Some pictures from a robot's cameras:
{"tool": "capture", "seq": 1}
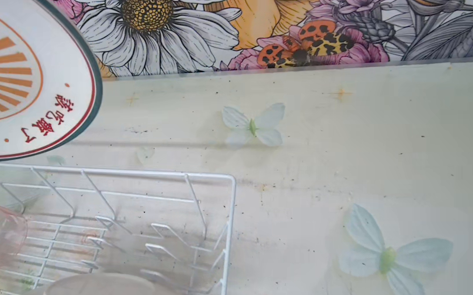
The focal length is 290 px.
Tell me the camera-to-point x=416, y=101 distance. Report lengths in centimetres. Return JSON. {"estimate_cm": 48.0}
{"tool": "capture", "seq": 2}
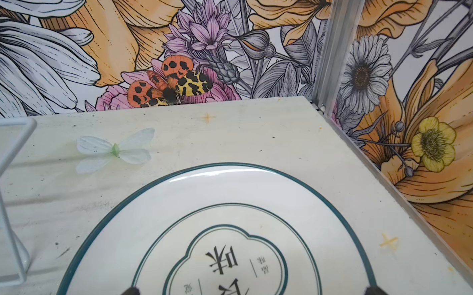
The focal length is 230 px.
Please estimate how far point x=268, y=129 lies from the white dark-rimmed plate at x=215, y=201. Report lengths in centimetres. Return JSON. {"estimate_cm": 19.0}
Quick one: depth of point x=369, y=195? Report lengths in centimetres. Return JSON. {"estimate_cm": 25.6}
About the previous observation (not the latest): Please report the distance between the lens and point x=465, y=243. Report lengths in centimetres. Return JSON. {"estimate_cm": 37.6}
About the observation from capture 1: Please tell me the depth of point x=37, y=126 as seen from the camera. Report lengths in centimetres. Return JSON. {"estimate_cm": 21.5}
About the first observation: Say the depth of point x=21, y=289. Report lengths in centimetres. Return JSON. {"estimate_cm": 39.0}
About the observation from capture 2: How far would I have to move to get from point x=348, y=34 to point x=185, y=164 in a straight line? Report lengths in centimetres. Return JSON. {"estimate_cm": 35.5}
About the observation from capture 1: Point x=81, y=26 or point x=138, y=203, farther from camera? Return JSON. {"estimate": "point x=81, y=26"}
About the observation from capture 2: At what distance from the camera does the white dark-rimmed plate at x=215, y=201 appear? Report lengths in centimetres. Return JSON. {"estimate_cm": 20.8}
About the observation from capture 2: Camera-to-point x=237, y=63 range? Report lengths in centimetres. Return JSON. {"estimate_cm": 43.9}
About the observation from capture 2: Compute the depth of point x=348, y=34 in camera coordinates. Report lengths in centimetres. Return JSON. {"estimate_cm": 40.7}
